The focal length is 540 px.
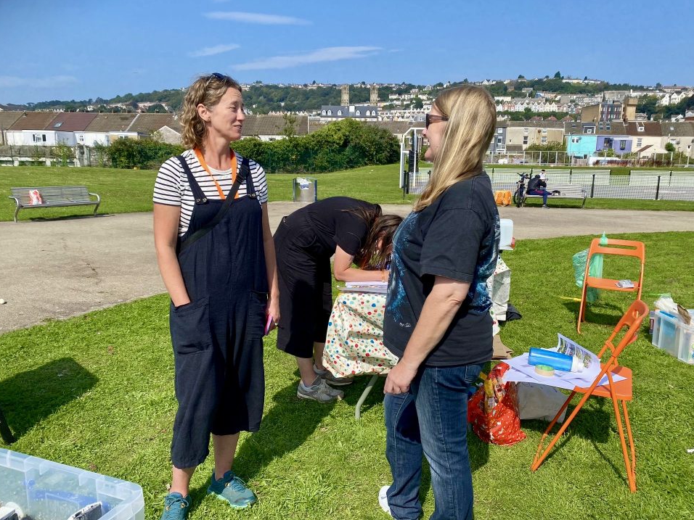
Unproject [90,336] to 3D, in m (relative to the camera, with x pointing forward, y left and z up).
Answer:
(5.46, 2.56, -0.77)

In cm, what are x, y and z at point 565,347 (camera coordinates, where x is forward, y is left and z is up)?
(358, -145, -57)

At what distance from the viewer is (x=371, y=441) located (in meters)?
3.64

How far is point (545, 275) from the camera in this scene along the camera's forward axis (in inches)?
331

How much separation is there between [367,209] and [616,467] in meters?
2.27

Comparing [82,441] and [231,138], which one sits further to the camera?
[82,441]

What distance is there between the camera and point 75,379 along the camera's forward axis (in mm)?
4470

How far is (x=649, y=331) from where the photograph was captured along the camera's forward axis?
5.79 metres

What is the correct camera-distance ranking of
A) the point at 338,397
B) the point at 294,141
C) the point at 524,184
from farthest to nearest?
the point at 294,141
the point at 524,184
the point at 338,397

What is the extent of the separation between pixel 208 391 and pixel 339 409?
5.72 ft

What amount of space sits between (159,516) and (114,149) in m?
33.7

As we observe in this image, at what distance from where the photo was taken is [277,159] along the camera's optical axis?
35.5 metres

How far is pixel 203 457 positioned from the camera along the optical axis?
2.67 metres

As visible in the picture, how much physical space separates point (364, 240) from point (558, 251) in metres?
7.60

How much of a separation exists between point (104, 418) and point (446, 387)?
9.19 ft

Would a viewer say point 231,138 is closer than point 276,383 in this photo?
Yes

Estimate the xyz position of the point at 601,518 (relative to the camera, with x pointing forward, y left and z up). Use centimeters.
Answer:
(291, -137, -139)

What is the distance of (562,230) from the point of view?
1276 cm

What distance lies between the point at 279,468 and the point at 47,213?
12821 mm

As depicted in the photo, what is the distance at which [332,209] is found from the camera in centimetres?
381

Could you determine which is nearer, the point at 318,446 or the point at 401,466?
the point at 401,466

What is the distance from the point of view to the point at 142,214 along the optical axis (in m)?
14.5

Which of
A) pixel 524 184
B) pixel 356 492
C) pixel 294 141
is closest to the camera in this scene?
pixel 356 492
